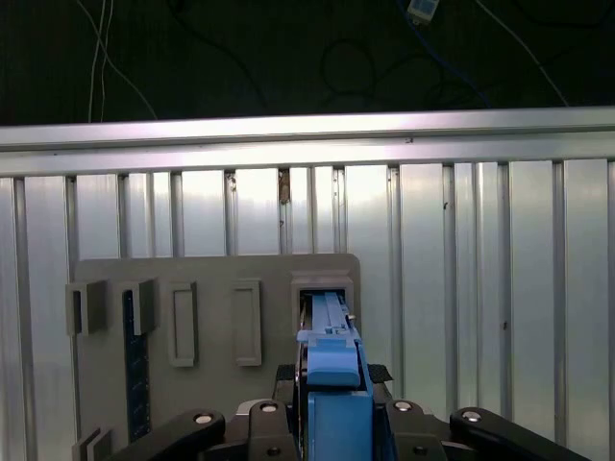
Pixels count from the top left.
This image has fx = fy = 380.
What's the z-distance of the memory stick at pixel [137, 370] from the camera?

258 mm

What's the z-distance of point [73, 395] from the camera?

281 mm

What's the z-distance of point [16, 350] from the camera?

282 mm

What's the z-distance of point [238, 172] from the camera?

276 mm

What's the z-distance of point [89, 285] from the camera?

252 mm

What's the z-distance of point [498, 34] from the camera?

1061 mm

